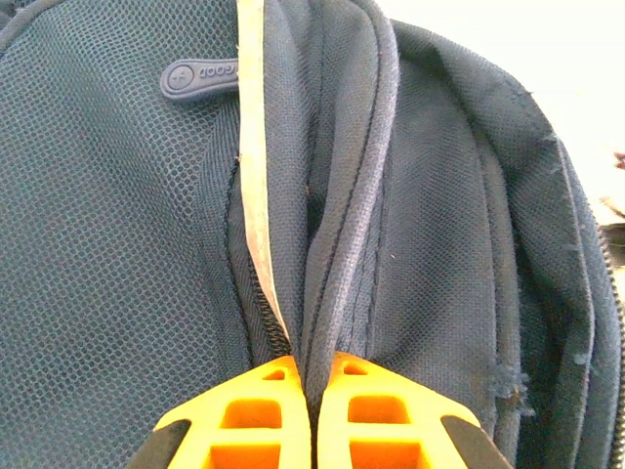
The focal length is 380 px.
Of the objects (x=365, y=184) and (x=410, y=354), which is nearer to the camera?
(x=365, y=184)

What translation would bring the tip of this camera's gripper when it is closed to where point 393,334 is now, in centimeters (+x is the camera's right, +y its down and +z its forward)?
(2.3, -0.5, 1.3)

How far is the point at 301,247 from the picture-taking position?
0.296 ft

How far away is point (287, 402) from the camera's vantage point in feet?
0.23

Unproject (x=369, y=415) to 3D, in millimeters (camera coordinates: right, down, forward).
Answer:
(12, 35, 73)

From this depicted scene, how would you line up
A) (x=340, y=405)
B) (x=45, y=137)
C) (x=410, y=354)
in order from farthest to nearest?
1. (x=45, y=137)
2. (x=410, y=354)
3. (x=340, y=405)

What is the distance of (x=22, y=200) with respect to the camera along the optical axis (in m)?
0.13

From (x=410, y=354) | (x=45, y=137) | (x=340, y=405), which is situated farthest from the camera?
(x=45, y=137)

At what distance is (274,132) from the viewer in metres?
0.10

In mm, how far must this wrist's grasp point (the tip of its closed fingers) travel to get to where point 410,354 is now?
29

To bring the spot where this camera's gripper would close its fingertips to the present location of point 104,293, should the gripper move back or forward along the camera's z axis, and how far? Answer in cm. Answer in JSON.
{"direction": "forward", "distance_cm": 2.3}

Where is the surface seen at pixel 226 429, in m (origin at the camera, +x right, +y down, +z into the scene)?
(-0.014, 0.034, 0.065)

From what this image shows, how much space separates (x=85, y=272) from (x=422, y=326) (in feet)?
0.34

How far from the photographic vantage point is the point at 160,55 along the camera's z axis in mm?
133

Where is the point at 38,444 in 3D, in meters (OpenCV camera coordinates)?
(-0.076, 0.060, 0.106)

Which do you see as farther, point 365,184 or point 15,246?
point 15,246

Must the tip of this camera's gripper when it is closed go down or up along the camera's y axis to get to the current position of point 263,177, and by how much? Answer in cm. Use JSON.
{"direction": "up", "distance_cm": 4.8}

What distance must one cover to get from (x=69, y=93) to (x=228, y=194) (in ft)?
0.26

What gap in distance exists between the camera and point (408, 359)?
0.10 meters

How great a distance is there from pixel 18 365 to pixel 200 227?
0.229 feet

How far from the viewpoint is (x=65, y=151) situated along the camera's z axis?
133 millimetres

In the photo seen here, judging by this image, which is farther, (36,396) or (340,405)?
(36,396)

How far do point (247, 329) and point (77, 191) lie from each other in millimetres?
77

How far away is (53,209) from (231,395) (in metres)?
0.10

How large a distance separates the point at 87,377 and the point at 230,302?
4.9 centimetres

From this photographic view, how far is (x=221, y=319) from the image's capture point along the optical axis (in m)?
0.11

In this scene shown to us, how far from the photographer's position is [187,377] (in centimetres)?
10.8
